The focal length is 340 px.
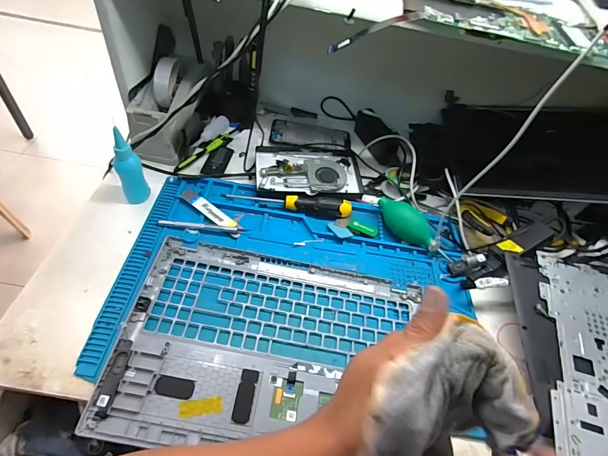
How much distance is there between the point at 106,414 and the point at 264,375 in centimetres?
16.1

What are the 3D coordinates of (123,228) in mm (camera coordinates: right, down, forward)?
(-254, 1, 475)

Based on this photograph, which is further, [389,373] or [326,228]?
[326,228]

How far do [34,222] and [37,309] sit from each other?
125.7 cm

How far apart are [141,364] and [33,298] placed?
0.165 meters

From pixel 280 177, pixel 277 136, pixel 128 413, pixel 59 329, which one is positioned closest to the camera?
pixel 128 413

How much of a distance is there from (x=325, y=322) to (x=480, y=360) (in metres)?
0.243

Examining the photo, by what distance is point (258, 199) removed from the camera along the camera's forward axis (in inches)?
21.37

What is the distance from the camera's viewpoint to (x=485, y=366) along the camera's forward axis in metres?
0.211

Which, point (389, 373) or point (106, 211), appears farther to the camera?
point (106, 211)

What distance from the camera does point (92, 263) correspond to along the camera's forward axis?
0.436 metres

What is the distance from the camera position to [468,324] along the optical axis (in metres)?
0.235

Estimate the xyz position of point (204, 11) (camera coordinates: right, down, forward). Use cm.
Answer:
(-16.4, -35.9, 55.8)

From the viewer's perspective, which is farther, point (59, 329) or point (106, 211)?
point (106, 211)

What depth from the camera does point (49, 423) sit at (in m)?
0.389

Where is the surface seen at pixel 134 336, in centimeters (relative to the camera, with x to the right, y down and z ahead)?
(-19.4, 12.3, 38.7)

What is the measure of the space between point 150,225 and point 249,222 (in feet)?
0.466

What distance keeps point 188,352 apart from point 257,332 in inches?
3.19

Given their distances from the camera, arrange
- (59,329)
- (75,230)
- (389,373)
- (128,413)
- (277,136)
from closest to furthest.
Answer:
(389,373) < (128,413) < (59,329) < (75,230) < (277,136)

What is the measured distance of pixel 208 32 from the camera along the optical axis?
58.1cm

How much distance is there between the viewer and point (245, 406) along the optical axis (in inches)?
14.29

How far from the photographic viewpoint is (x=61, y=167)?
143.3cm

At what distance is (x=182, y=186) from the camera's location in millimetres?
537
